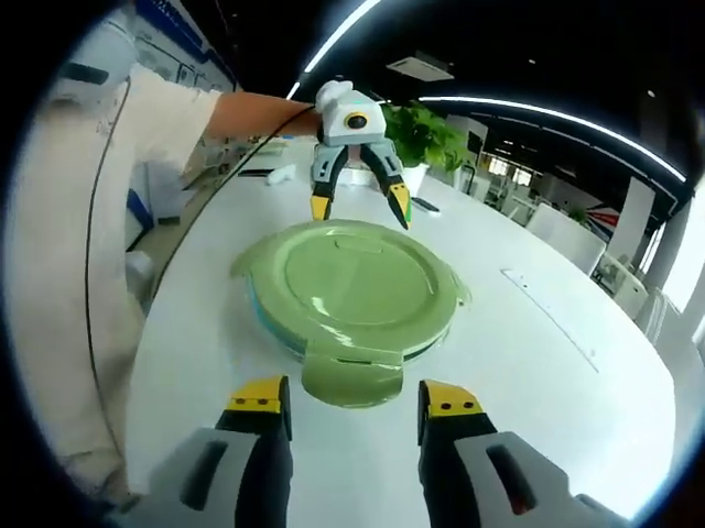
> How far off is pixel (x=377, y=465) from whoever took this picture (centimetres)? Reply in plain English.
Roughly 11.9 centimetres.
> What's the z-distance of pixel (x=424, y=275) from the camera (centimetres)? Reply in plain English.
It's 20.0 centimetres away.
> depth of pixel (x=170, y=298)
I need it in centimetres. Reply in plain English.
It's about 19.6 centimetres away.
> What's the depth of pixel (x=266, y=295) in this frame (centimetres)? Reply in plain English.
Estimated at 13.7 centimetres.
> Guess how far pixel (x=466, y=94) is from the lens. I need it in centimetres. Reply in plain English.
Somewhere near 332.5 centimetres.
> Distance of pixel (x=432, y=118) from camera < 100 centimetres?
yes
